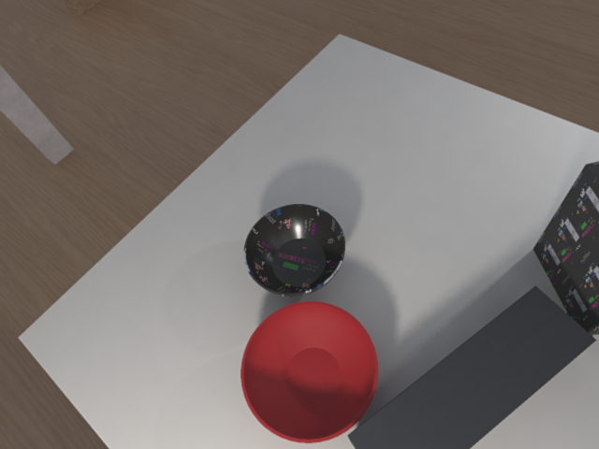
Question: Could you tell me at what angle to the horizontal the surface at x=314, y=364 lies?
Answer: 0 deg.

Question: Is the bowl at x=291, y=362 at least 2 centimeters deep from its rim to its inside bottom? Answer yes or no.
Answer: Yes.

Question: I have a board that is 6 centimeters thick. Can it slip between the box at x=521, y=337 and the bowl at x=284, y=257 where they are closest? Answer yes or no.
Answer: Yes.

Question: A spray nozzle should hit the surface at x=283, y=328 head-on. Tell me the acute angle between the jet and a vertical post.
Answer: 46 deg.

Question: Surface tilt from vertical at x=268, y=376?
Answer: 54 deg.

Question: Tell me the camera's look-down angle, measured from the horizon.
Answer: 58 deg.

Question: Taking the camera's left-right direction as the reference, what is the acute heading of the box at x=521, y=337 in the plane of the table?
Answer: 34 deg.

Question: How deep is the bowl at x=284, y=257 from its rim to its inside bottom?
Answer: 4 centimeters.

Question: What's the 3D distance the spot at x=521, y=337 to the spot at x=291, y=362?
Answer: 24 centimeters.

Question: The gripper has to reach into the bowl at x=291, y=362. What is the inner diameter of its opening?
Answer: 14 centimeters.

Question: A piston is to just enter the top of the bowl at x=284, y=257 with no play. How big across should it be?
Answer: 12 centimeters.

